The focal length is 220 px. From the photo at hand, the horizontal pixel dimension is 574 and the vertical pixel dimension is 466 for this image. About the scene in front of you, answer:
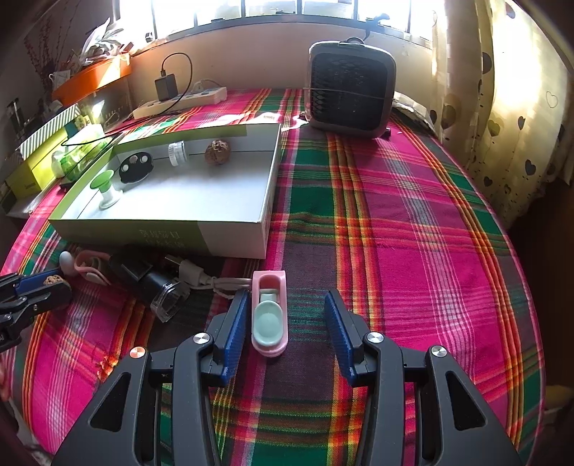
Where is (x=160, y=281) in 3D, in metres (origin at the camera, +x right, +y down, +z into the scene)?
(-0.073, 0.024, 0.112)

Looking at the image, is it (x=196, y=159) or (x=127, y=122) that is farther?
(x=127, y=122)

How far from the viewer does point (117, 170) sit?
23.9 cm

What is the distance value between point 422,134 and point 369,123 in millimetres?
164

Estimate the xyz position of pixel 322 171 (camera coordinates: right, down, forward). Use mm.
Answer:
(38, -69, 213)

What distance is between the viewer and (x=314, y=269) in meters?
0.14

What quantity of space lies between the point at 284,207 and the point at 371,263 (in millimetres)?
82

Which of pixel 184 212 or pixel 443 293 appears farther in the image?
pixel 184 212

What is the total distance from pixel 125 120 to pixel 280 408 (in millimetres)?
720

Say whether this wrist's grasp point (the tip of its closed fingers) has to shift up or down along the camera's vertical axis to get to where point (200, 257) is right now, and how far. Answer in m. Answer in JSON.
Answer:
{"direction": "up", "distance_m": 0.024}

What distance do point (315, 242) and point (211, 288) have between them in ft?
0.26

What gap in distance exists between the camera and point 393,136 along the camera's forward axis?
0.948ft

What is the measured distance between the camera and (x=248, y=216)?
6.71 inches

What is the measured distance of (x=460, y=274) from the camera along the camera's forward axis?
0.14 m

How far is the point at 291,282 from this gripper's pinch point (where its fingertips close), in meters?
0.01

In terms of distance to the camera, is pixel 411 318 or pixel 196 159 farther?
pixel 196 159

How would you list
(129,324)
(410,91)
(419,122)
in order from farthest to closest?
(410,91), (419,122), (129,324)

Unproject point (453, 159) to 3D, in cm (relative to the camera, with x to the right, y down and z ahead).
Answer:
(27.2, -13.2, 26.3)

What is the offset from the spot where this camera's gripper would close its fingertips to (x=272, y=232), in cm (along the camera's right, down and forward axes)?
(-1.1, -4.2, 3.4)

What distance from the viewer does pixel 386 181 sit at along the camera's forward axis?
0.21 metres

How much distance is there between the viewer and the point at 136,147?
0.23m

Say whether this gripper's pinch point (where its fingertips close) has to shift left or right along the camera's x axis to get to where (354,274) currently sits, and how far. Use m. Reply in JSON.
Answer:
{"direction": "right", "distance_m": 0.045}

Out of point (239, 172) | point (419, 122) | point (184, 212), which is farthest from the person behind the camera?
point (419, 122)

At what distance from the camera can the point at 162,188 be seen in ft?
0.65

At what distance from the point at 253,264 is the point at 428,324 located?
0.410 ft

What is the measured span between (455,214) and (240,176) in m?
0.22

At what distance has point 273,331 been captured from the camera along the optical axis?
9.6 cm
